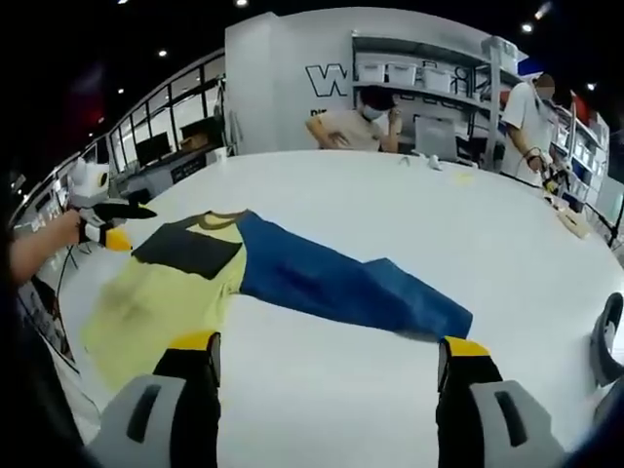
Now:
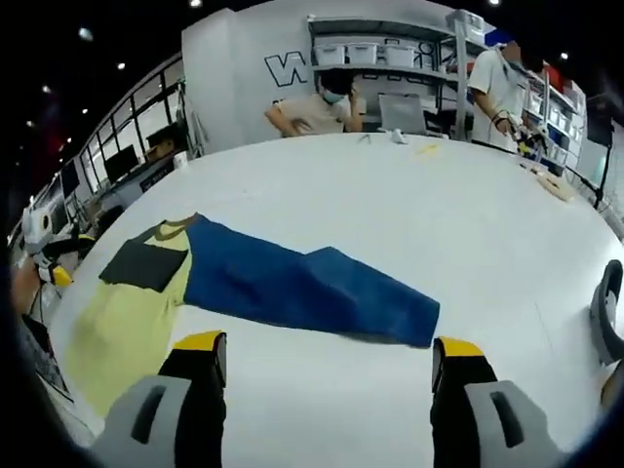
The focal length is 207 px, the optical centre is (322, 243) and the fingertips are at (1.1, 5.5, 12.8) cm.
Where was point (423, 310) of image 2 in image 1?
[460, 318]
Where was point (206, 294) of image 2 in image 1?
[264, 287]
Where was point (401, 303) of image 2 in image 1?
[442, 311]
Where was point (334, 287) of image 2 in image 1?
[392, 292]
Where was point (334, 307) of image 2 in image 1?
[390, 309]
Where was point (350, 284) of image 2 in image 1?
[403, 291]
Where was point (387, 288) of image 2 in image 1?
[432, 297]
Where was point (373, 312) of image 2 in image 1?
[422, 315]
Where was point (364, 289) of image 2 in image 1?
[414, 296]
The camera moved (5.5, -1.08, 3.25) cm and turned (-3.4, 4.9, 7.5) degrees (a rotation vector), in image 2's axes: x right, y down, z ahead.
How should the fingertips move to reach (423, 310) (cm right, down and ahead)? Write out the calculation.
Match in image 1: (460, 318)
Lens distortion: too large to triangulate
Depth by eye ≈ 17.8 cm
Right of the camera ≈ 10.0 cm
Down from the camera ≈ 6.6 cm
Offset = (right, down, depth) − fingertips = (10.0, 6.6, 17.8) − (1.1, 5.5, 12.8) = (8.9, 1.1, 5.0) cm
Between the fingers? no
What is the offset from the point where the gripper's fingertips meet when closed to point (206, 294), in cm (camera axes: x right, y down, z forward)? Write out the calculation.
Match in image 1: (264, 287)
Lens distortion: too large to triangulate
Depth by eye ≈ 22.7 cm
Right of the camera ≈ -14.7 cm
Down from the camera ≈ 6.5 cm
Offset = (right, down, depth) − fingertips = (-14.7, 6.5, 22.7) − (1.1, 5.5, 12.8) = (-15.8, 1.0, 9.9) cm
Between the fingers? no
